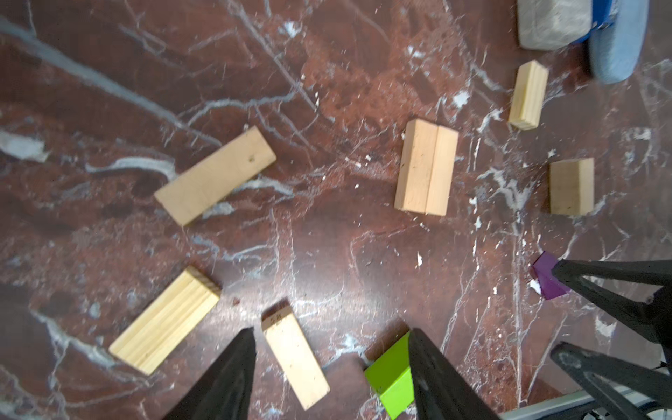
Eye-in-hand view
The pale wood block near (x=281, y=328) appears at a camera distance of 18.0 cm.
